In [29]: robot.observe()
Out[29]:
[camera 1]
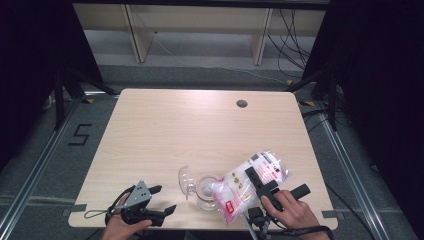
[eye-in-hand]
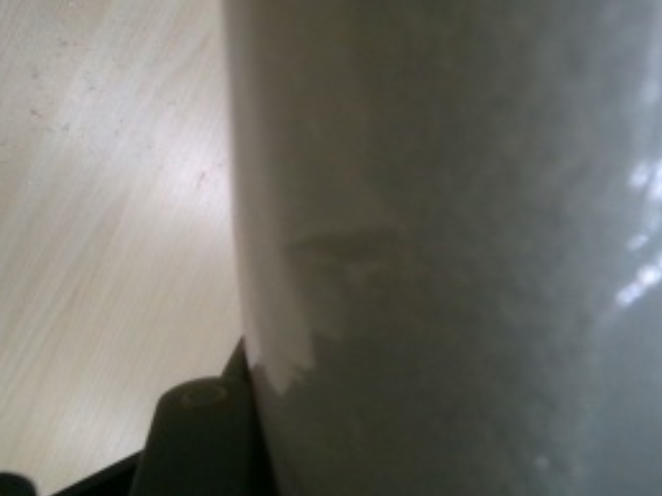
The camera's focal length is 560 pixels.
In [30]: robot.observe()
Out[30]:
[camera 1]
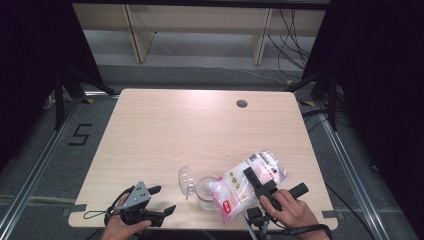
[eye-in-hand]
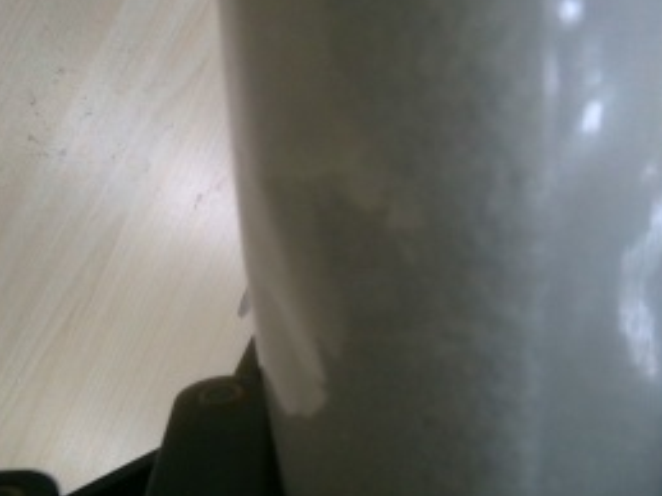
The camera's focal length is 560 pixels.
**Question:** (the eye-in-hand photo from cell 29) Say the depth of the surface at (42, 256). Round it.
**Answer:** 24 cm.

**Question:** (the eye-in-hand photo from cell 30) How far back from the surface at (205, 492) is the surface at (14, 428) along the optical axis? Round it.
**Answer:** 20 cm.

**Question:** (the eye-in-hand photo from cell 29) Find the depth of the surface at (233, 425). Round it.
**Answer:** 7 cm.

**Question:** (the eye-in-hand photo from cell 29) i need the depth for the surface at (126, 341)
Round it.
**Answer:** 34 cm.

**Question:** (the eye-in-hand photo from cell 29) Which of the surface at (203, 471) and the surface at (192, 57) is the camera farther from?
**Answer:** The surface at (192, 57).

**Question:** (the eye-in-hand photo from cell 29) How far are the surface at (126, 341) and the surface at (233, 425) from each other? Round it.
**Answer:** 29 cm.

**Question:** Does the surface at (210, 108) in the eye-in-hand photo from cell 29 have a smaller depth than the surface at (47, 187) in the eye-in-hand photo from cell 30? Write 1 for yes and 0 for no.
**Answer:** 0

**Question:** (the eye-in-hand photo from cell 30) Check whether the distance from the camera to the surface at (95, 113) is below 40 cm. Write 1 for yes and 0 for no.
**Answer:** 1

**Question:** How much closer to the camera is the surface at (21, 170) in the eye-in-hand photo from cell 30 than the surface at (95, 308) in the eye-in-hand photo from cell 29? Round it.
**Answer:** 9 cm.

